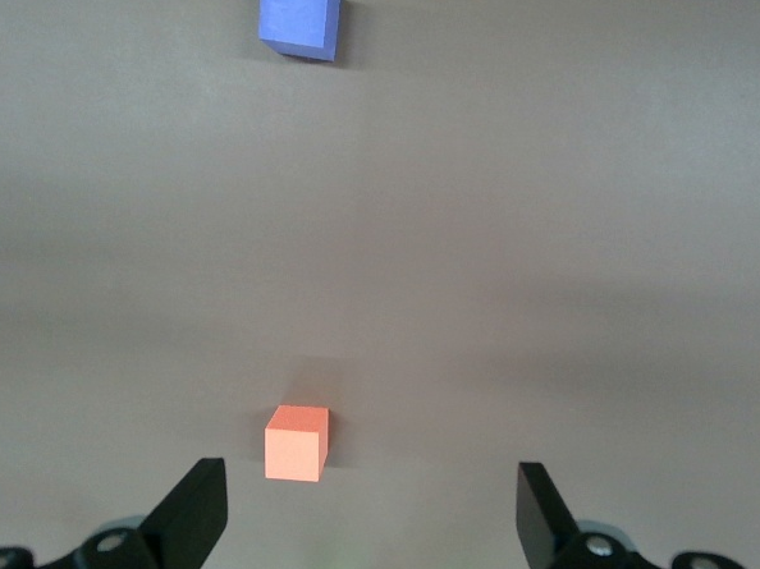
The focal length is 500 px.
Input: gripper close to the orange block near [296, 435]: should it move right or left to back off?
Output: Right.
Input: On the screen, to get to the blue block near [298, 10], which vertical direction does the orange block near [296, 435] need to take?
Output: Up.
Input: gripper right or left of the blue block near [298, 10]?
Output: Right.
